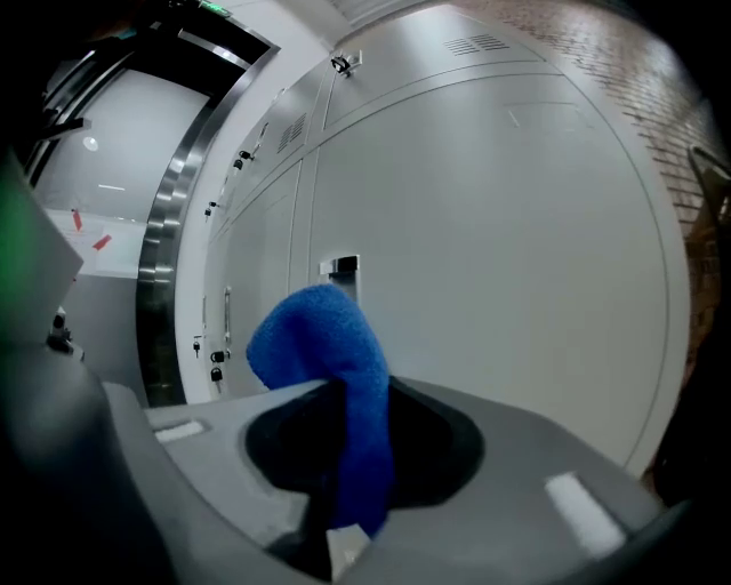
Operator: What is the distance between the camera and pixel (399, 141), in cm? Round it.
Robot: About 11cm.
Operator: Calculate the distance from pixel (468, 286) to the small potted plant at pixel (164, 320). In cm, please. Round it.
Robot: I can't answer that: there isn't a small potted plant in the photo.
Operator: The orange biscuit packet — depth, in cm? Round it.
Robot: This image doesn't seem to have an orange biscuit packet in it.
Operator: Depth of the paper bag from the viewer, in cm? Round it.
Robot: I can't find the paper bag in this picture.
